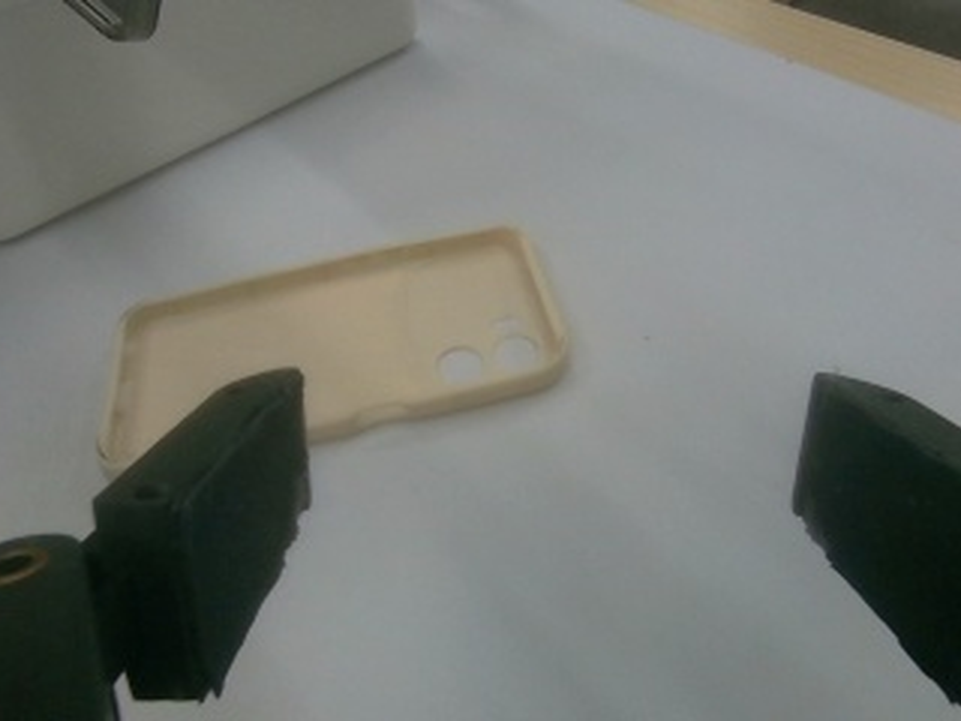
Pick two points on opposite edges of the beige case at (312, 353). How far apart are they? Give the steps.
Actual size ≈ 17.1 cm
Edges: (108, 400), (551, 299)
Size in the image = √((551 - 108)² + (400 - 299)²) = 454 px
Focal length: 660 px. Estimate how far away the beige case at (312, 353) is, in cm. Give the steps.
Depth = focal length · actual size / size in the image = 660 · 17.1 / 454 = 24.9 cm
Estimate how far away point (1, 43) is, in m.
0.260
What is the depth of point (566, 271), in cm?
26.7
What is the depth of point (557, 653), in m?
0.179
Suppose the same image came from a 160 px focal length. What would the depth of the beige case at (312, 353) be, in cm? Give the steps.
Depth = focal length · actual size / size in the image = 160 · 17.1 / 454 = 6.0 cm
